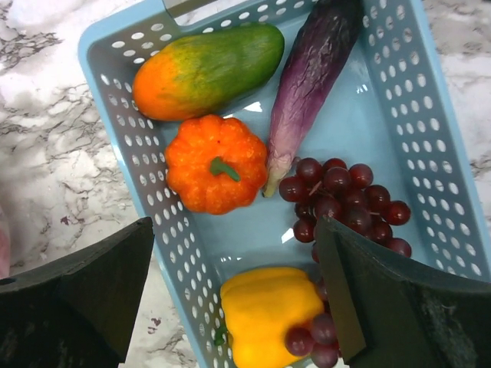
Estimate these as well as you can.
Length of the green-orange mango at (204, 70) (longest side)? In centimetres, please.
Looks like 11.2 cm.
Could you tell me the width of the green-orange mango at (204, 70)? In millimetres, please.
Just about 55 mm.
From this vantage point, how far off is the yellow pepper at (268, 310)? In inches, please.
The yellow pepper at (268, 310) sits about 8.7 in away.
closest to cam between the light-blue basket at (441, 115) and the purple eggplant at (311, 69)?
The light-blue basket is closer to the camera.
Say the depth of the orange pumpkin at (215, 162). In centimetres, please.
21.5 cm.
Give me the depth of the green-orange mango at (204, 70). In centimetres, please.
Around 20.7 cm.
